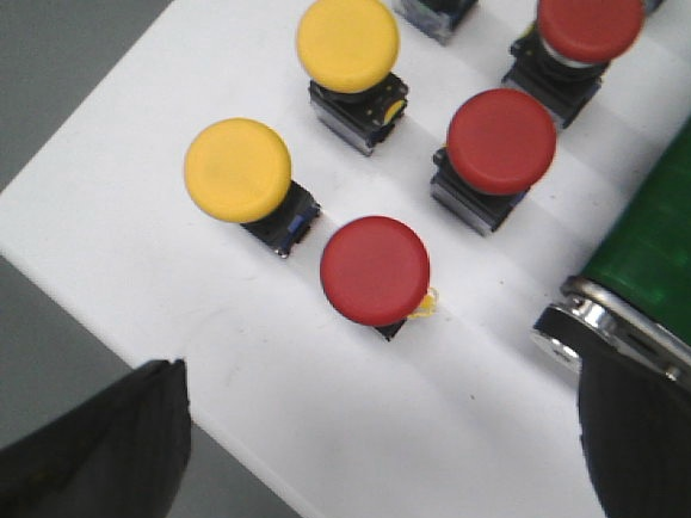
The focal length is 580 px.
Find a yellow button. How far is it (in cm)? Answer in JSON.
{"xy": [349, 41], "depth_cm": 21.3}
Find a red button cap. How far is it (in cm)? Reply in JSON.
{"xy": [590, 30], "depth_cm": 21.1}
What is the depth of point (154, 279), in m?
0.28
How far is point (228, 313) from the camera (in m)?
0.27
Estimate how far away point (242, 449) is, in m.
0.26
